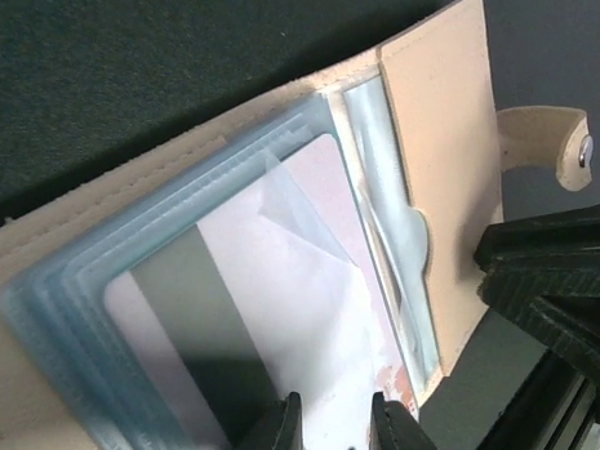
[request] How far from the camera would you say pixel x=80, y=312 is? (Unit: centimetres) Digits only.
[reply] 7.2
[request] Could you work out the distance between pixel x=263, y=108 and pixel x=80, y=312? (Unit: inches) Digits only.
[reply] 2.0
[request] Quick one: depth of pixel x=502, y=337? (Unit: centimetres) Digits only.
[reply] 20.1
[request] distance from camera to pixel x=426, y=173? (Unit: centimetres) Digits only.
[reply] 13.3
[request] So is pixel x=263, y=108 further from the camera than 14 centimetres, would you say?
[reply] no
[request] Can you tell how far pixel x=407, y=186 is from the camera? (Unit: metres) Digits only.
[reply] 0.129
